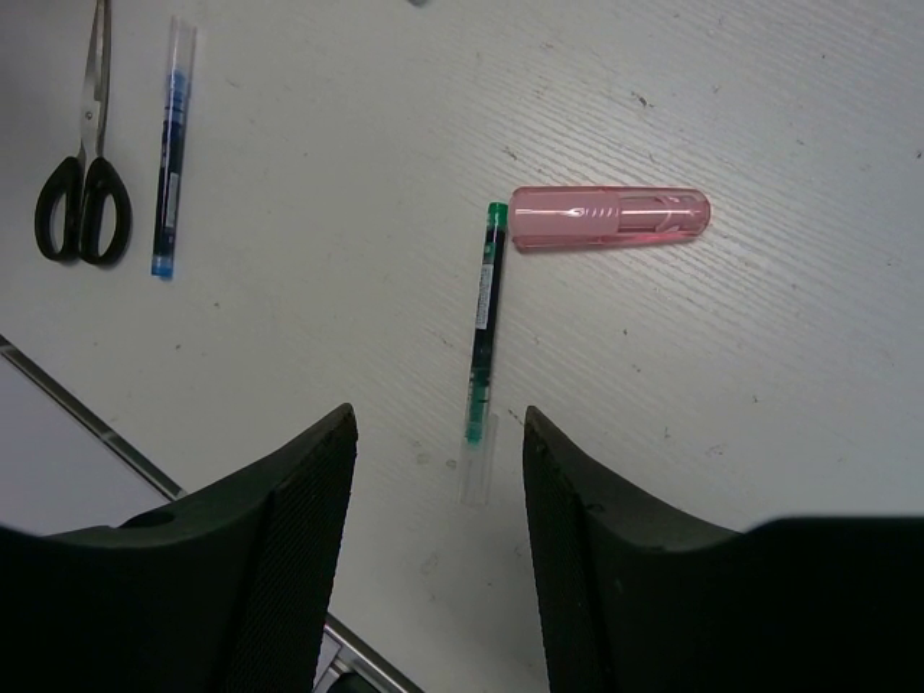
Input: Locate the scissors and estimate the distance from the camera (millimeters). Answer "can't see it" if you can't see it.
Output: (x=87, y=188), 326 mm
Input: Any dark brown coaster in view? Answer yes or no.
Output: no
